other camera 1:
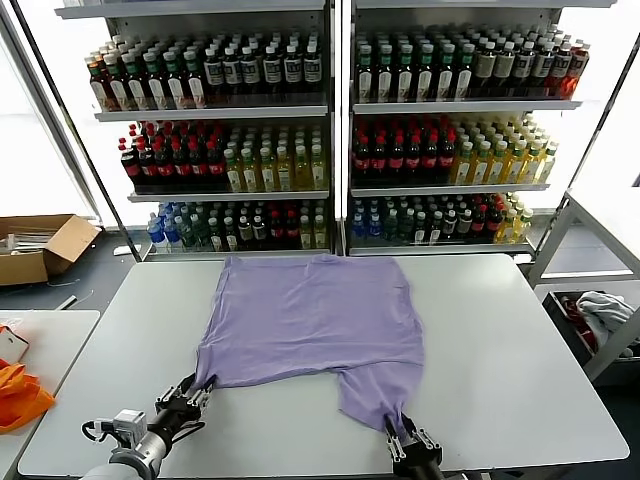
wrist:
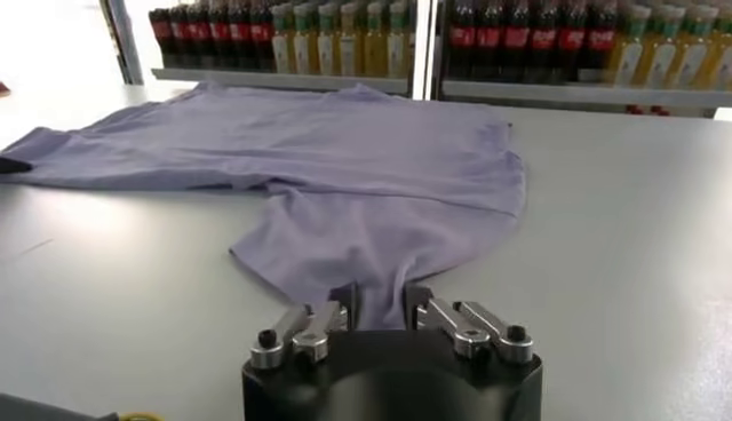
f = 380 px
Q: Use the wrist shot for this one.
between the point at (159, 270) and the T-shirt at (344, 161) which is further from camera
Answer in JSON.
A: {"value": "T-shirt at (344, 161)"}
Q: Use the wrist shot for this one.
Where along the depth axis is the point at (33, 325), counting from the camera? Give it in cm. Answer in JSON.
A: {"value_cm": 23.1}
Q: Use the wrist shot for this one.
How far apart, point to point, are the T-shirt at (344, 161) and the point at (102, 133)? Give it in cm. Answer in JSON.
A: {"value_cm": 35.6}
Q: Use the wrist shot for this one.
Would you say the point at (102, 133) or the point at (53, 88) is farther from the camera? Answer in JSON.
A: {"value": "point at (53, 88)"}
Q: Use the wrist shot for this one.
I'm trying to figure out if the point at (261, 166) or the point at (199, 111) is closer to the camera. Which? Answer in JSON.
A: {"value": "point at (261, 166)"}
